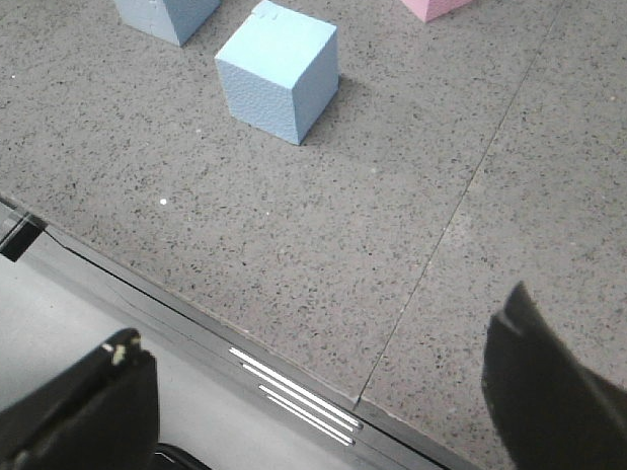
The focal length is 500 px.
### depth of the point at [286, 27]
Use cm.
32.9 centimetres or so.

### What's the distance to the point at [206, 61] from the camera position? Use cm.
I'd estimate 39.9 centimetres.

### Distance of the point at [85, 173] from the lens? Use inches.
Close to 14.0 inches.

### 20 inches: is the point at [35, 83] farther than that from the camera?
no

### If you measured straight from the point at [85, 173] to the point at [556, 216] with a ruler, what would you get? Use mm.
Estimated: 322 millimetres.

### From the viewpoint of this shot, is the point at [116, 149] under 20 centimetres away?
no

